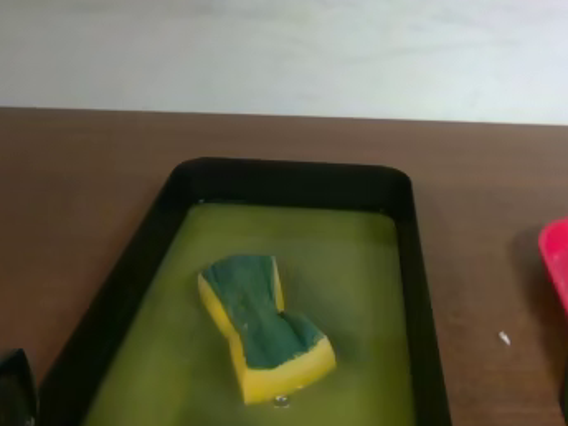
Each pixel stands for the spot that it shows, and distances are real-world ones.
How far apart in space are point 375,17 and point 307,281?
1.064 ft

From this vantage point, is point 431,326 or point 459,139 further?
point 459,139

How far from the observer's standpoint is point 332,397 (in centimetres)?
29.5

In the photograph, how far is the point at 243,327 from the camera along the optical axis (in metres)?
0.306

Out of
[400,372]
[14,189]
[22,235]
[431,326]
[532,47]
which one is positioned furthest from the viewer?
[532,47]

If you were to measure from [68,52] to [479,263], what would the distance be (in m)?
0.504

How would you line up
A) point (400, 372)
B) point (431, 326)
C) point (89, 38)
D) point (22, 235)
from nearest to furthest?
point (431, 326)
point (400, 372)
point (22, 235)
point (89, 38)

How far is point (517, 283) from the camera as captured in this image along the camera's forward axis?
1.230 feet

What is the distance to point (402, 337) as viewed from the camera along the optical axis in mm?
330

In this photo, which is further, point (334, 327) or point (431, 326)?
point (334, 327)

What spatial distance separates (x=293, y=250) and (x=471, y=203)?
0.560 ft

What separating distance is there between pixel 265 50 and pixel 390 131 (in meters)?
0.166

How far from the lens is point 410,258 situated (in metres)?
0.362

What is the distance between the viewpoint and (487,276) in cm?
38.2

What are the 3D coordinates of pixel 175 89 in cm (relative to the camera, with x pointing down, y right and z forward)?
(-14.5, -12.6, 62.8)

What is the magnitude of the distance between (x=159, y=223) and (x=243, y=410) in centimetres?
16.0

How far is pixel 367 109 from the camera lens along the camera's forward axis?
2.018ft

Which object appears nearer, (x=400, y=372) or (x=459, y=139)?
(x=400, y=372)

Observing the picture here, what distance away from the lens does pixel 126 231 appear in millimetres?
436

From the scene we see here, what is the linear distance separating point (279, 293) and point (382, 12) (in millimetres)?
354

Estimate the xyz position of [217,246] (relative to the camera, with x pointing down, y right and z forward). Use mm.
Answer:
(25, -50, 411)

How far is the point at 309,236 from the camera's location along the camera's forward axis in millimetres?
421

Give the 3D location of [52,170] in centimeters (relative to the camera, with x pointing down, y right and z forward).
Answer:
(-4.1, -22.4, 52.4)
